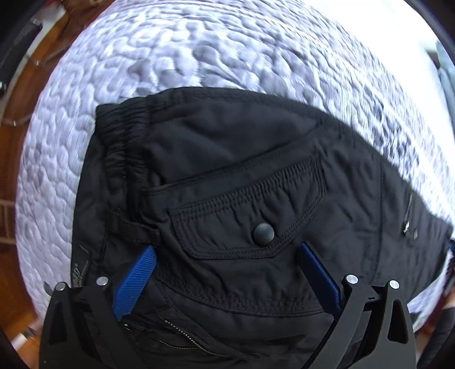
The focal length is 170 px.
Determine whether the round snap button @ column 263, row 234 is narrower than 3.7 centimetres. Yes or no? yes
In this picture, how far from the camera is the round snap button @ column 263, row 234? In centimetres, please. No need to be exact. 12 centimetres
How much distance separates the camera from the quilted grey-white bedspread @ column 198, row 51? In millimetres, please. 139 millimetres
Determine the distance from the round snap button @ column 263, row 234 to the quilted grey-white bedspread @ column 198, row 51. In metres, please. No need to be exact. 0.19 metres
